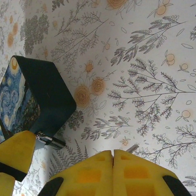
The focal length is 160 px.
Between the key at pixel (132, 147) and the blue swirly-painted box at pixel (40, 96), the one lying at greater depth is the blue swirly-painted box.
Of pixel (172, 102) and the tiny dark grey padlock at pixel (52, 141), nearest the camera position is pixel (172, 102).
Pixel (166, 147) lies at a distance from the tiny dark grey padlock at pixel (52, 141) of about 8 inches.
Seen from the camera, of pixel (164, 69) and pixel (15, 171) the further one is pixel (15, 171).
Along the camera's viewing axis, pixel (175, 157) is 7 inches out.
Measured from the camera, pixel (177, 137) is 7 inches away.
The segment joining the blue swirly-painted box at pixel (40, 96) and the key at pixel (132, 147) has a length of 6 inches.
